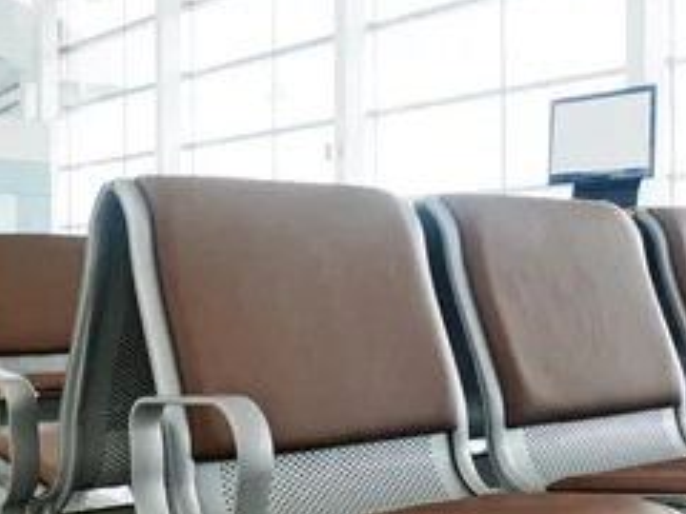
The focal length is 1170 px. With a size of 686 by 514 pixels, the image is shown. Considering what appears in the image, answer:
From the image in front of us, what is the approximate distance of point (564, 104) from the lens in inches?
236

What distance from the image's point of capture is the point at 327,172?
46.6ft

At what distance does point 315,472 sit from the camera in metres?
2.05

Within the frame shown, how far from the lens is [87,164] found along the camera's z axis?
18.6 meters

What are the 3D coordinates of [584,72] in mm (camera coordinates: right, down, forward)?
(2392, -1826, 11380)

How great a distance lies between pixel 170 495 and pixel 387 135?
12.0 m

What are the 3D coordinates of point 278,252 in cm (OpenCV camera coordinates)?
(-11, -1, 213)

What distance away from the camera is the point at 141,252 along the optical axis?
1971 millimetres

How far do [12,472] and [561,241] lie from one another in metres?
1.22

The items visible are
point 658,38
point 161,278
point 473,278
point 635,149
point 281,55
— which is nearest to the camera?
point 161,278

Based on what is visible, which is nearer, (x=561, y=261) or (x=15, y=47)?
(x=561, y=261)

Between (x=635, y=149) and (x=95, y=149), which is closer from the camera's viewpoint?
(x=635, y=149)

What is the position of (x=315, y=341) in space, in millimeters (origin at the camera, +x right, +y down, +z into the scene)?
(-46, 151, 2101)

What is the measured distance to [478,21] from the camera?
40.8ft

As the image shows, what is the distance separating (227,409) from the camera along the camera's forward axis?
1678 millimetres

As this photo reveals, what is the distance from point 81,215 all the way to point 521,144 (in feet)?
29.5

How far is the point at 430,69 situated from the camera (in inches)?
517

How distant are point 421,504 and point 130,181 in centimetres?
79

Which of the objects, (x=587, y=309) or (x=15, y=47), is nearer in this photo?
(x=587, y=309)

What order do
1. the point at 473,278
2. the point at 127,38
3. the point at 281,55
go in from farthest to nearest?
the point at 127,38 > the point at 281,55 > the point at 473,278

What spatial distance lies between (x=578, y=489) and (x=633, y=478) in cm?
11

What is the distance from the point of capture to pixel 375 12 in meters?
13.8

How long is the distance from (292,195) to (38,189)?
46.4 ft
